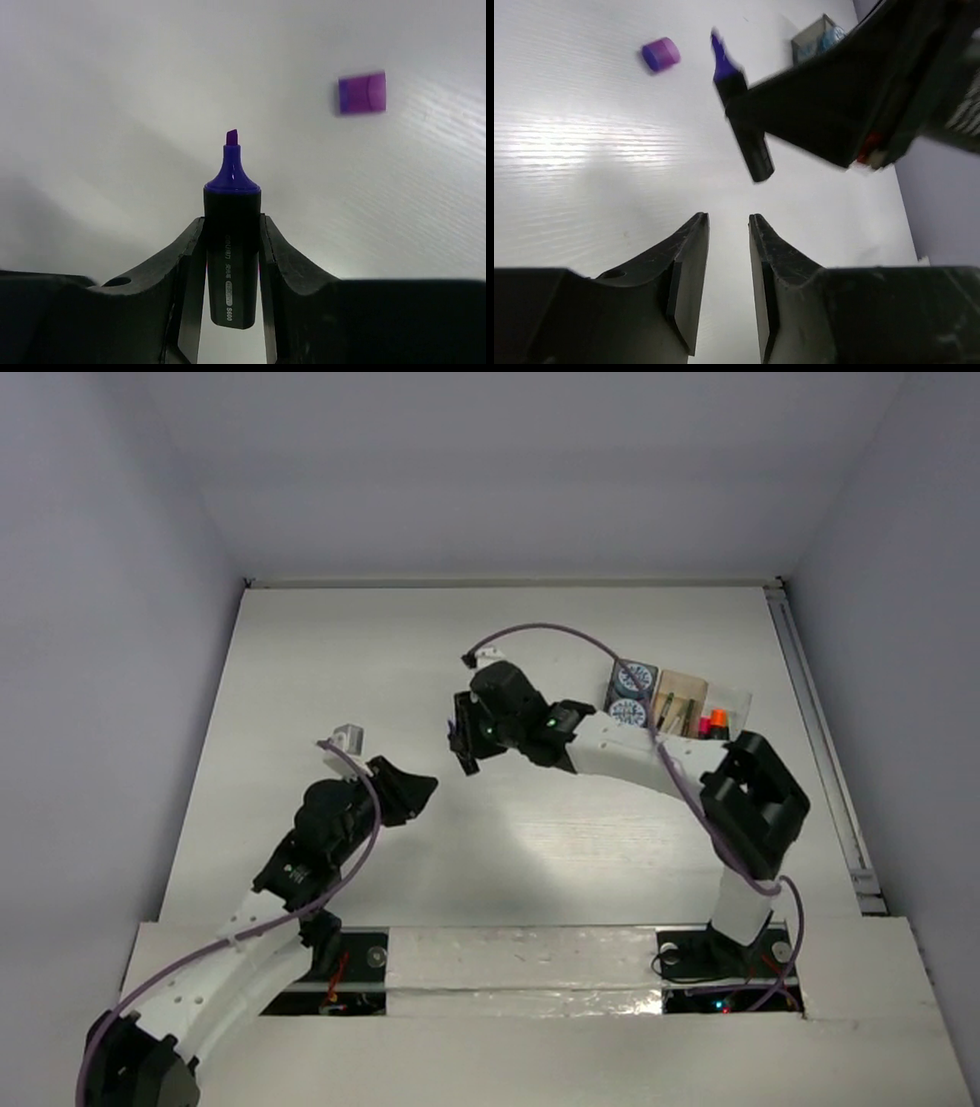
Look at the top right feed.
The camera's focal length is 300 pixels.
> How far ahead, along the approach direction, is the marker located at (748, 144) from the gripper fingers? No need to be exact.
6 cm
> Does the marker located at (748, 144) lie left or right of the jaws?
Right
